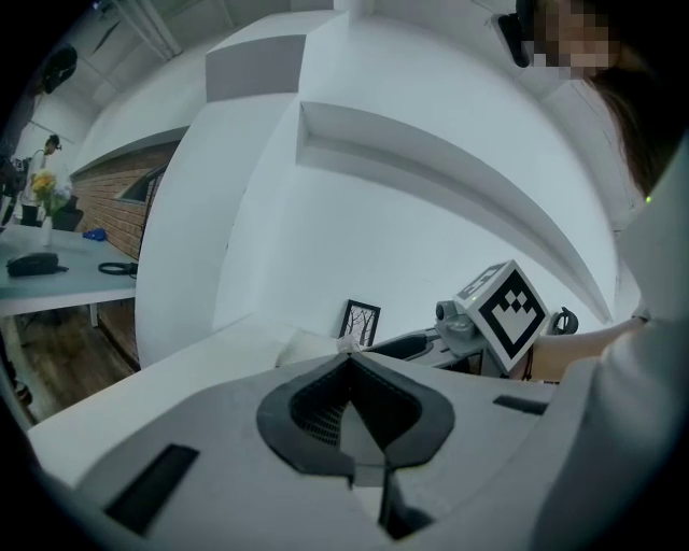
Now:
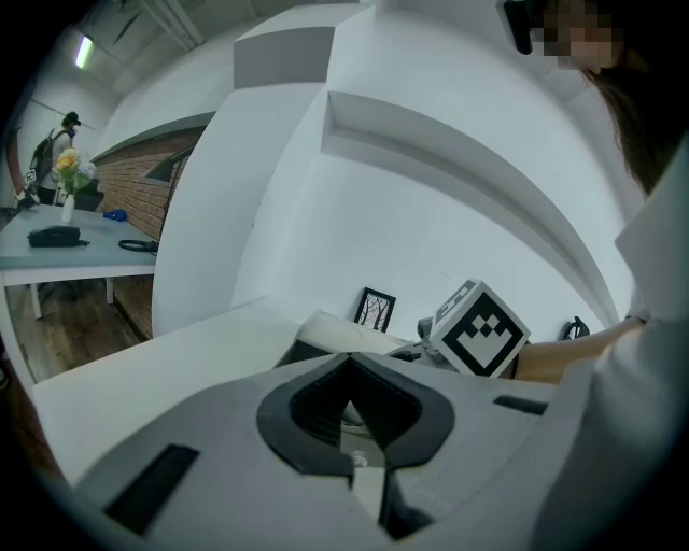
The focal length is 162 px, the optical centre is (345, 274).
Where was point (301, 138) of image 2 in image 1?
[276, 151]
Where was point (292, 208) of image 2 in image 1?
[270, 222]
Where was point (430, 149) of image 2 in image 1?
[407, 156]
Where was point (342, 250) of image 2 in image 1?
[323, 263]
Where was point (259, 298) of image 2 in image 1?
[242, 317]
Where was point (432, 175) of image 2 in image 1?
[410, 183]
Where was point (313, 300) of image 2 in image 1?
[297, 316]
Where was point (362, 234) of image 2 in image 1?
[342, 245]
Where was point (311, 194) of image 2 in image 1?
[289, 207]
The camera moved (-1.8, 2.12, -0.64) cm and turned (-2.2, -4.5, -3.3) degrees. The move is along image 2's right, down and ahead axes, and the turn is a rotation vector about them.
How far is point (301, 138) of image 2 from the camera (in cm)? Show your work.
Same point in image 1: (276, 151)
Lens distortion: too large to triangulate
Estimated depth ~ 37.7 cm
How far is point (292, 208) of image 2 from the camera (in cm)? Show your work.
Same point in image 1: (270, 222)
Lens distortion: small
With the camera's turn undone = (270, 222) rotated by (2.2, 4.5, 3.3) degrees = (287, 213)
Shift in x = 287 - 292 = -5 px, too small to triangulate
Estimated depth ~ 50.5 cm
